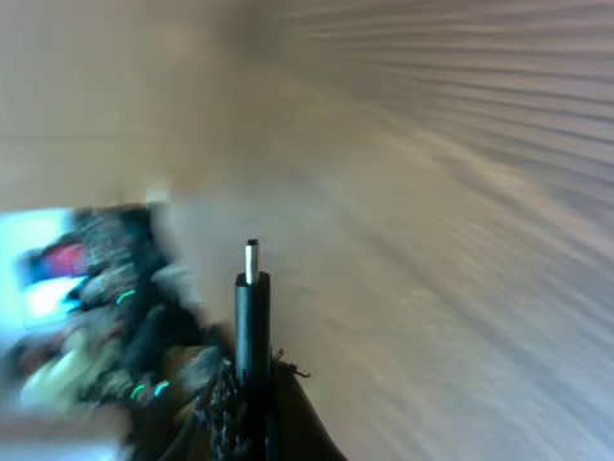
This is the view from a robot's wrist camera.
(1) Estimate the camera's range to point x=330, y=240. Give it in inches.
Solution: The camera is separated from point x=330, y=240 by 12.3 in.
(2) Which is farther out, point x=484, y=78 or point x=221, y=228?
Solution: Comparing point x=484, y=78 with point x=221, y=228, the object at greater depth is point x=221, y=228.
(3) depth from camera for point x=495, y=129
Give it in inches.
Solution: The camera is separated from point x=495, y=129 by 7.6 in.
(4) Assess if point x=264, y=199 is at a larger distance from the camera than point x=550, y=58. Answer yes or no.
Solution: Yes.
